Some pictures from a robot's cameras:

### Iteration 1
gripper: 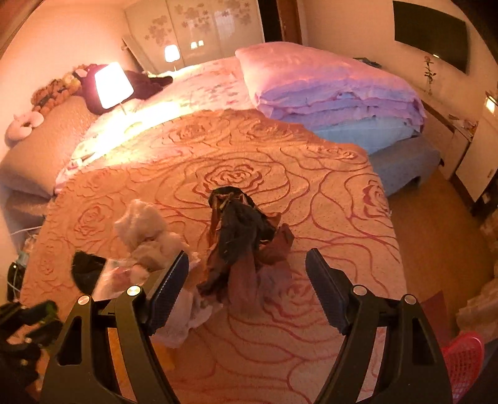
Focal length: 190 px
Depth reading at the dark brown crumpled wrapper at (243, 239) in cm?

About 10.8 cm.

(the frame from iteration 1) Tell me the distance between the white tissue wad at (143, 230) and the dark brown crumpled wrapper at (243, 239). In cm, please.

Straight line: 9.4 cm.


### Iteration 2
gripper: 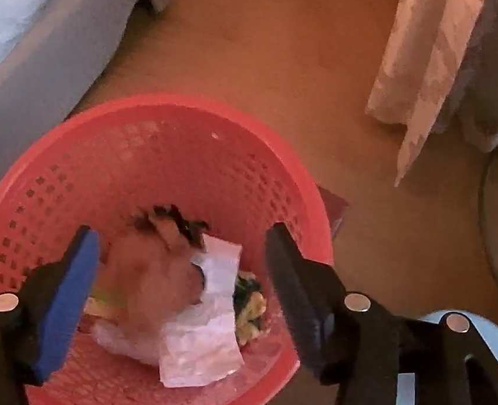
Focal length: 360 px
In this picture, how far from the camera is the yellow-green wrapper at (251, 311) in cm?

Its depth is about 27.6 cm.


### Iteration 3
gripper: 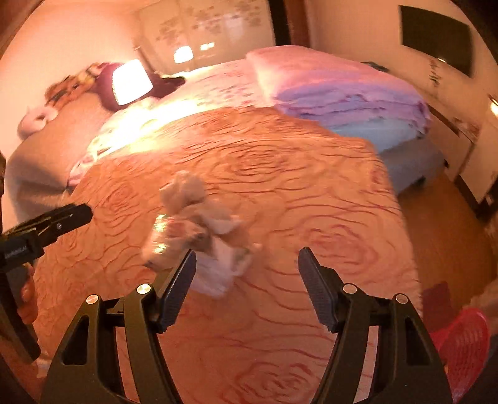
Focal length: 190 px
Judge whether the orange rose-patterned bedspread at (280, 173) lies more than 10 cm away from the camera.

Yes

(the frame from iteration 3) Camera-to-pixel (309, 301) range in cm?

Roughly 14.1 cm.

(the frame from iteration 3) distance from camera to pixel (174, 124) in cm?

43.1 cm.

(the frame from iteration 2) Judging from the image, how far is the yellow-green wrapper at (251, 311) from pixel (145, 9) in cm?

Close to 115.1 cm.

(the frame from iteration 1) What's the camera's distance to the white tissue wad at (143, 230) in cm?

Somewhere near 14.6 cm.

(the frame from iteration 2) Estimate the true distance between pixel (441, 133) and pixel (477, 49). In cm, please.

My estimate is 29.0 cm.

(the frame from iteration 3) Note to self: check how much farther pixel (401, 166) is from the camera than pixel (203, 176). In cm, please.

by 39.5 cm

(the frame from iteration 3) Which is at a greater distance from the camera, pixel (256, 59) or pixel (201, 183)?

Pixel (256, 59) is farther.

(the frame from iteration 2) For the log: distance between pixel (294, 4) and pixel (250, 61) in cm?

My estimate is 33.7 cm.

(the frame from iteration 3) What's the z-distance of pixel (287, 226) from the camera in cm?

19.0 cm.

